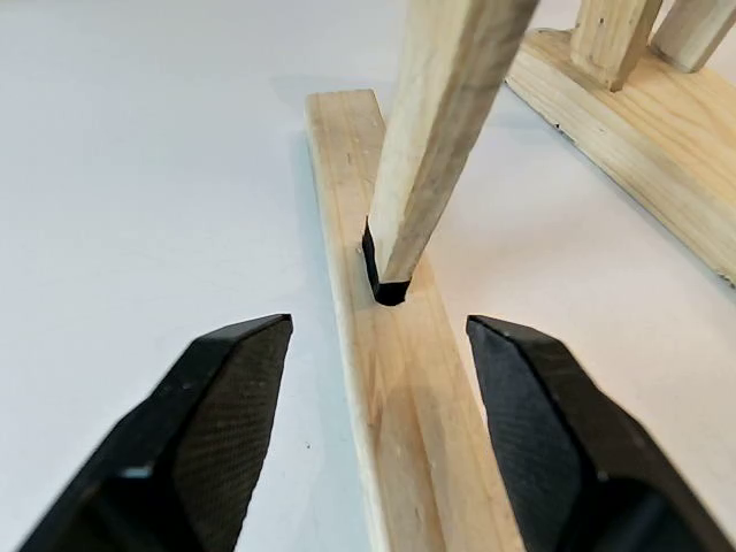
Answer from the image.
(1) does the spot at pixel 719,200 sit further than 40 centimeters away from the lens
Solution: Nope
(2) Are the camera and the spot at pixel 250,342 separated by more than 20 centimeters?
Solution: Nope
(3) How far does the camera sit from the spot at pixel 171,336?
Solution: 12.6 centimeters
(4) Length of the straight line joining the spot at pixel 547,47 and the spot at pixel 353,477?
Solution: 27.3 centimeters
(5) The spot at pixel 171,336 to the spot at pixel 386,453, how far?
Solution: 8.8 centimeters
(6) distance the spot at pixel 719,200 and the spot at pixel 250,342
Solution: 22.0 centimeters
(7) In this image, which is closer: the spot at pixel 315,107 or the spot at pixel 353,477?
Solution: The spot at pixel 353,477
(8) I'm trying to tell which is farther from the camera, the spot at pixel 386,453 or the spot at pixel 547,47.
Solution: The spot at pixel 547,47
